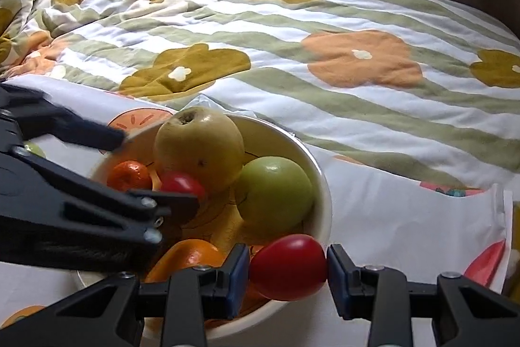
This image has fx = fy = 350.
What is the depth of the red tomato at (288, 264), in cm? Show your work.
True size: about 2.7 cm
Edges: (288, 235), (288, 301)
Size in pixels = 301 - 235 = 66 px
Depth = focal length * true size / size in pixels = 350 * 2.7 / 66 = 14.3 cm
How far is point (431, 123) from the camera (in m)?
0.619
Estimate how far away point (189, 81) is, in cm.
72.6
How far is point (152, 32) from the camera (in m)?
0.908
